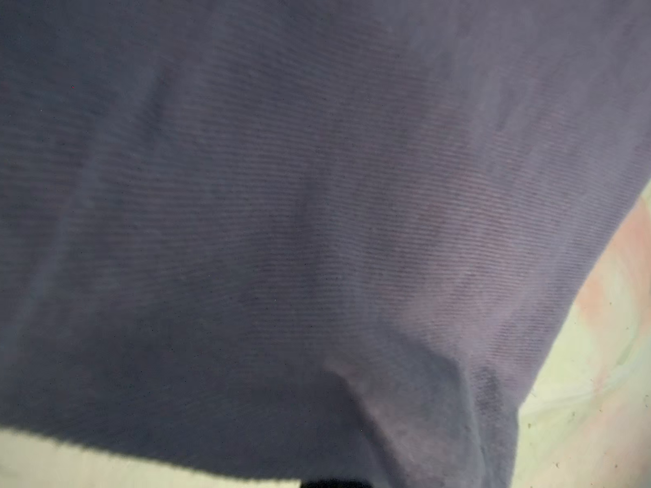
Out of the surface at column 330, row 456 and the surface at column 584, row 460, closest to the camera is the surface at column 330, row 456.
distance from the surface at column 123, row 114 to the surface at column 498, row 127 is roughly 4.4 inches
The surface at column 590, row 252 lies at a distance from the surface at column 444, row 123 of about 4.0 inches.
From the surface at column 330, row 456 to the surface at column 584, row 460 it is 11.3 inches.
